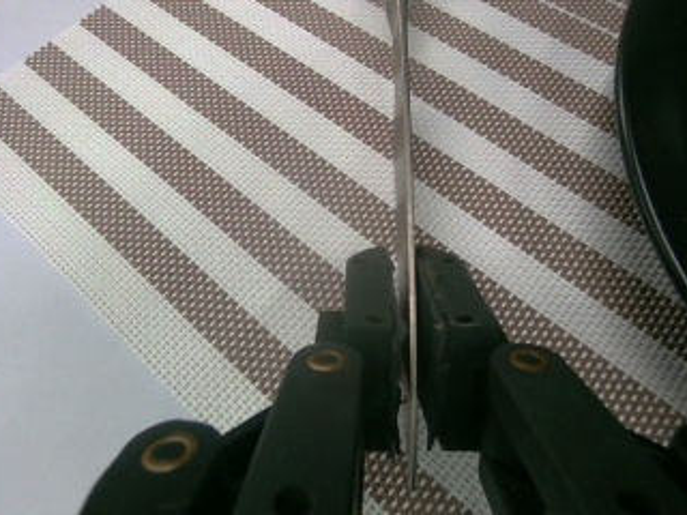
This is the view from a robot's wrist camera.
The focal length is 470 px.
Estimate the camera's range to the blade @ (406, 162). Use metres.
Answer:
Approx. 0.110 m
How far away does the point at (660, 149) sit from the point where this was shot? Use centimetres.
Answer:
Approx. 9.8 cm
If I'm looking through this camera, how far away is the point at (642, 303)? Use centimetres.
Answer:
Approx. 10.9 cm
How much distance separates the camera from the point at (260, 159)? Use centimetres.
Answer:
Approx. 13.5 cm
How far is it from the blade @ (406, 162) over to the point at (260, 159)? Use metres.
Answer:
Approx. 0.046 m
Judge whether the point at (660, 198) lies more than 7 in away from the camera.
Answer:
No
